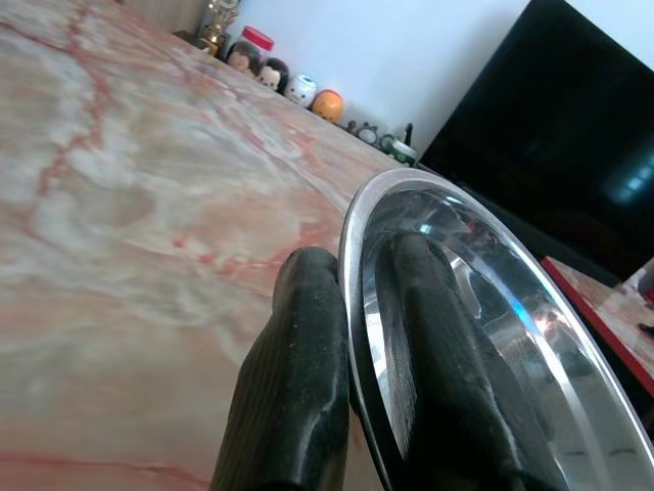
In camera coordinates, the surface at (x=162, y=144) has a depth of 40.8 cm.
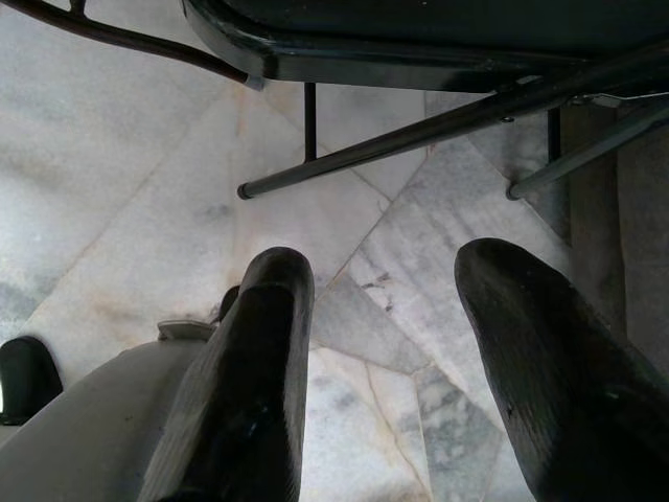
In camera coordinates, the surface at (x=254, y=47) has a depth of 25.0 cm.
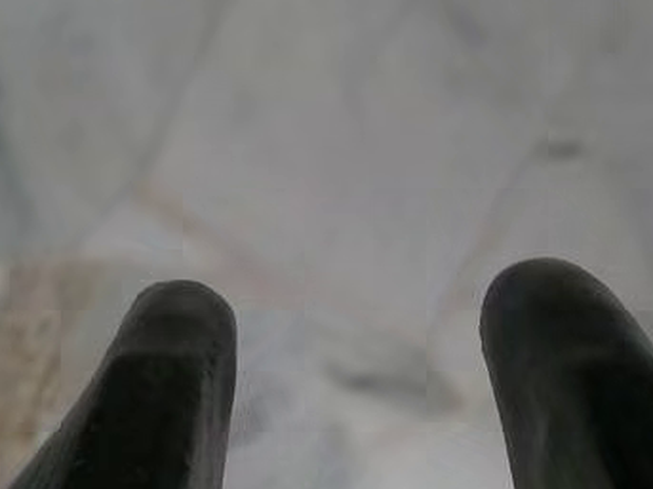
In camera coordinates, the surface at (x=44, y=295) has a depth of 79.1 cm.
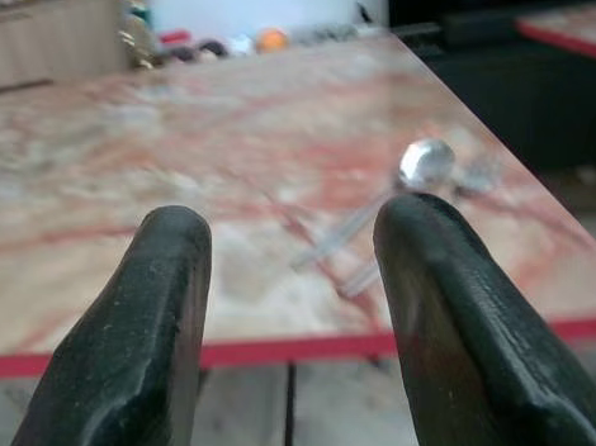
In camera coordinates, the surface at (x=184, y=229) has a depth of 9.2 cm.
